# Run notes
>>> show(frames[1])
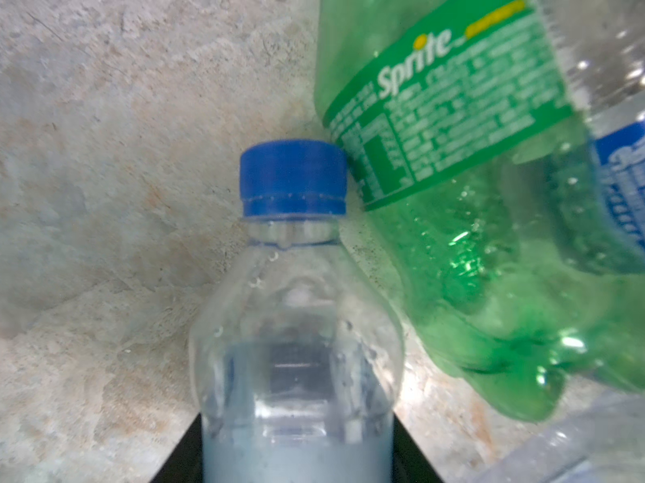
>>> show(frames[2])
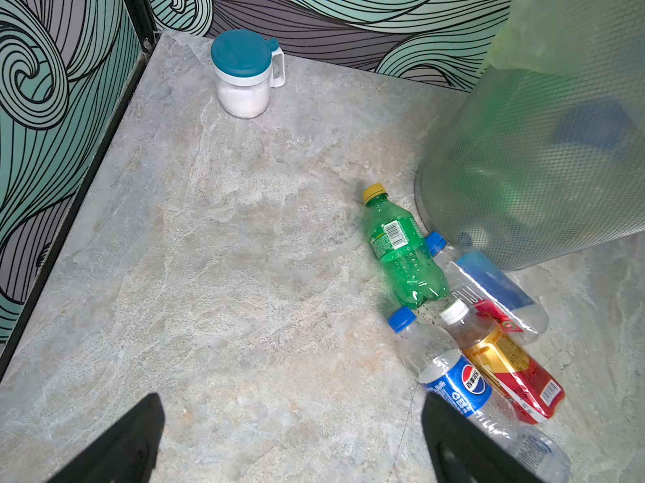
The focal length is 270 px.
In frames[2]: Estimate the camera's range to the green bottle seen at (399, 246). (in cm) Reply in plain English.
The scene depth at the green bottle seen at (399, 246) is 33.9 cm.
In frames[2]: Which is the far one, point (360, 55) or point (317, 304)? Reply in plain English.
Of point (360, 55) and point (317, 304), the one with the larger depth is point (360, 55).
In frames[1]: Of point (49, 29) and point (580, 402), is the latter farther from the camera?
Yep
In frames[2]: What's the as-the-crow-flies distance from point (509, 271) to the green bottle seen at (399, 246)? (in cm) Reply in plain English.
Point (509, 271) and the green bottle seen at (399, 246) are 20.7 cm apart.
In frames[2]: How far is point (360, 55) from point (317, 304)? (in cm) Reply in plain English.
The estimated distance from point (317, 304) to point (360, 55) is 46.1 cm.
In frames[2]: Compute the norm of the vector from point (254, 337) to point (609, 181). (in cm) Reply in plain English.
A string stretched from point (254, 337) to point (609, 181) would measure 35.4 cm.
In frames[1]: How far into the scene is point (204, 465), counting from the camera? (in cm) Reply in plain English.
From where the picture was taken, point (204, 465) is about 6.3 cm away.
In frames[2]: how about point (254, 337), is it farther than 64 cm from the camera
Nope
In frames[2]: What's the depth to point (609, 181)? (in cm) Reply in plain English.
The camera is separated from point (609, 181) by 24.9 cm.
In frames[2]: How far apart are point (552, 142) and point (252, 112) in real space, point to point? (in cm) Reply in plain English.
The 3D distance between point (552, 142) and point (252, 112) comes to 37.1 cm.
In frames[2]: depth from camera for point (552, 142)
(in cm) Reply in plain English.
Looking through the camera, point (552, 142) is about 25.9 cm away.
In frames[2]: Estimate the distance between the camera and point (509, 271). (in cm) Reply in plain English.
The camera sees point (509, 271) at a depth of 43.2 cm.
